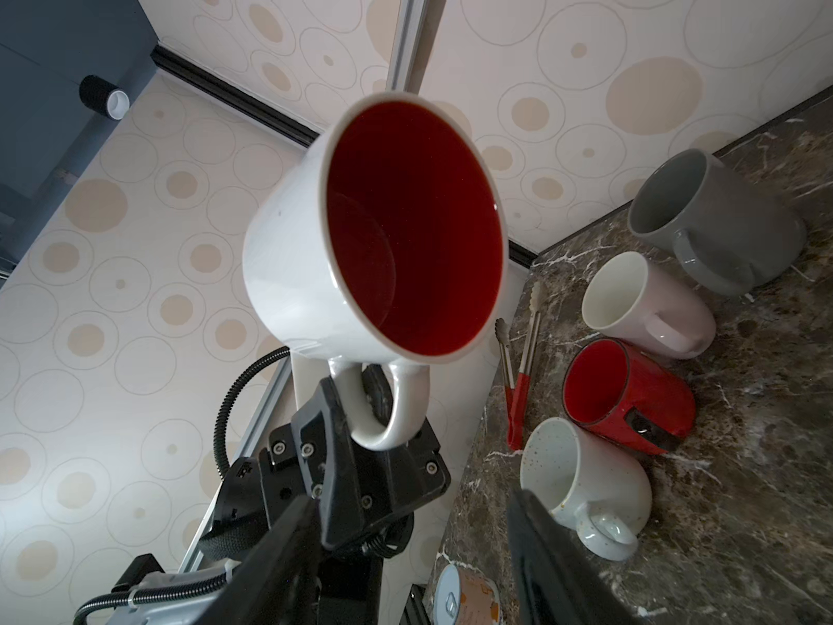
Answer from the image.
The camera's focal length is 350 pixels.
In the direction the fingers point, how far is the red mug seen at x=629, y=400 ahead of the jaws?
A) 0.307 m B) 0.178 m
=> B
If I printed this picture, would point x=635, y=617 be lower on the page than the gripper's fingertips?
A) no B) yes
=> B
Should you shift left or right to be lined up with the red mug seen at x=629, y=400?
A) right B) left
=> A
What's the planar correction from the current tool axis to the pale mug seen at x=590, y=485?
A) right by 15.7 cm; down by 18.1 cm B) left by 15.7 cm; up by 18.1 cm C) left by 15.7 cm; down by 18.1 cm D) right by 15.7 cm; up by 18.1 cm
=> A
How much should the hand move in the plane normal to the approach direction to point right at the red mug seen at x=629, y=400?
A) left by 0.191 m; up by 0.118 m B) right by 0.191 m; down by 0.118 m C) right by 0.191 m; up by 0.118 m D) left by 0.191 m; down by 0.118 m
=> B
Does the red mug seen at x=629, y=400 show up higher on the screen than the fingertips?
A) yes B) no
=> A
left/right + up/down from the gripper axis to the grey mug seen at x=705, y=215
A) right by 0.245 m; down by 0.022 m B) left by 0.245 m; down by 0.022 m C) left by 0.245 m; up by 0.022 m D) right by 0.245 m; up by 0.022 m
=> D
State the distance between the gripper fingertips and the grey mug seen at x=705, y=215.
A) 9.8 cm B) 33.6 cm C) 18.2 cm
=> B
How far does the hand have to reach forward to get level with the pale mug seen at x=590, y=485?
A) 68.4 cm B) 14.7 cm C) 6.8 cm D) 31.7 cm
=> B
